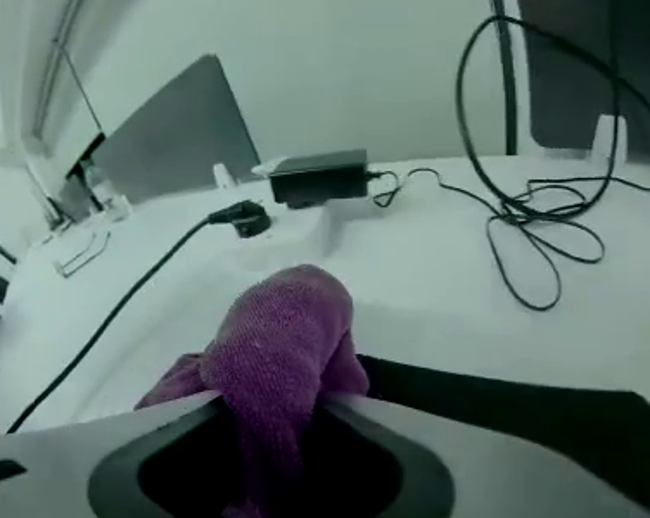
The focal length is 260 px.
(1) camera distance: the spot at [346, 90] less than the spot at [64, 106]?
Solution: Yes
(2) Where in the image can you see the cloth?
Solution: [275, 354]
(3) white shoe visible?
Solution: No
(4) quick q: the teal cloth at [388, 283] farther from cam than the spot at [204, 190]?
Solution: Not in this picture
